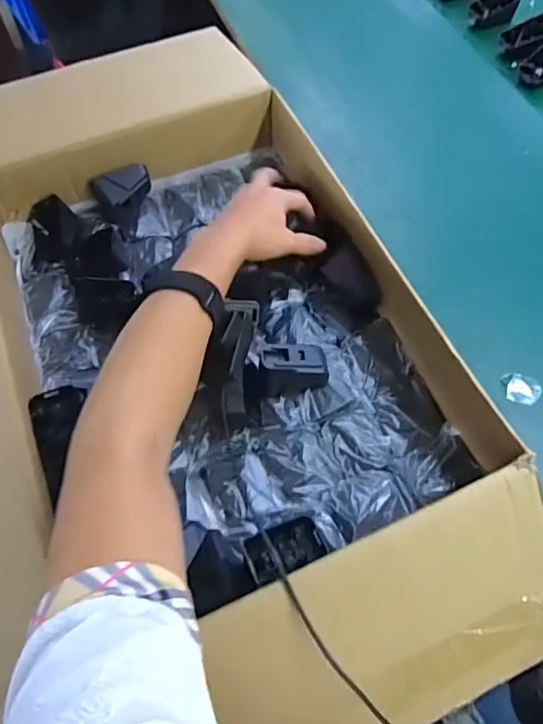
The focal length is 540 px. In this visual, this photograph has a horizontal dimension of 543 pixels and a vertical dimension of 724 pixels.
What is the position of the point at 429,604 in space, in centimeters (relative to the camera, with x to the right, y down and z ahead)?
(12.0, 18.3, 41.0)

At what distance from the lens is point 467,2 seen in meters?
0.849

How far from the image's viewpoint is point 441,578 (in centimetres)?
40.8

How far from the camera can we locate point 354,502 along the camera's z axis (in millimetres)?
477

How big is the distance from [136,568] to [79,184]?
52.3 centimetres

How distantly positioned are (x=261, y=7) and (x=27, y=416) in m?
0.826

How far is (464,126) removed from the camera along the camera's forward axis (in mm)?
801

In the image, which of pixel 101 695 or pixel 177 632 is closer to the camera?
pixel 101 695

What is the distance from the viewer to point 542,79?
746 mm

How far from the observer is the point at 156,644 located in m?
0.246

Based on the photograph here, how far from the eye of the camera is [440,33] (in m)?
0.838

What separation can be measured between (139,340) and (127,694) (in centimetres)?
22.4

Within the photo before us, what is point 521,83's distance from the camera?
75.9cm

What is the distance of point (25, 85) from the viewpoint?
27.81 inches

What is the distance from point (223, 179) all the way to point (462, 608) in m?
0.536

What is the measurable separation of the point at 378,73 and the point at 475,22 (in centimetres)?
15.5

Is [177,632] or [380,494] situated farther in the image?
[380,494]

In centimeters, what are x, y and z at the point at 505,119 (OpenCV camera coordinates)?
(33.1, -34.2, 76.3)

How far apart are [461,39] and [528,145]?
8.46 inches

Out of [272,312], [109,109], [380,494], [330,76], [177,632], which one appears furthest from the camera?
[330,76]

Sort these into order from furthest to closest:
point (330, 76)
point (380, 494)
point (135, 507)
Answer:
point (330, 76), point (380, 494), point (135, 507)

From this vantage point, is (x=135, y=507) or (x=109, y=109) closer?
(x=135, y=507)

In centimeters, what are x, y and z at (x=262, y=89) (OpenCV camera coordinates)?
(-1.0, -32.2, 64.0)
